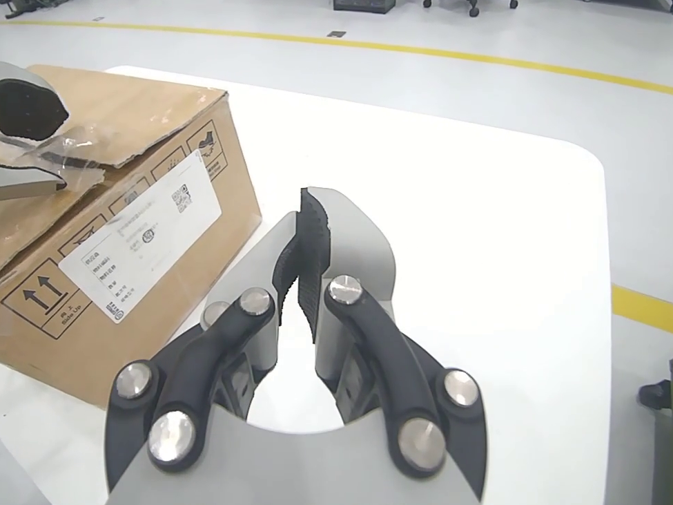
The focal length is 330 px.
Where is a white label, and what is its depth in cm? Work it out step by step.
Pixel: (115, 268)
Edge pixels: (86, 294), (212, 188)
Size in pixels = √((212 - 86)² + (294 - 188)²) = 165 px
True size ≈ 12.5 cm
Depth = focal length · true size / size in pixels = 330 · 12.5 / 165 = 25.0 cm
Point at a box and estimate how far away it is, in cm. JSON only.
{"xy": [2, 278], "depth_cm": 17.3}
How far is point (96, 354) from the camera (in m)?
0.238
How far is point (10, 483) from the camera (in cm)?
77.1
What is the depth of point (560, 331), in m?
0.272
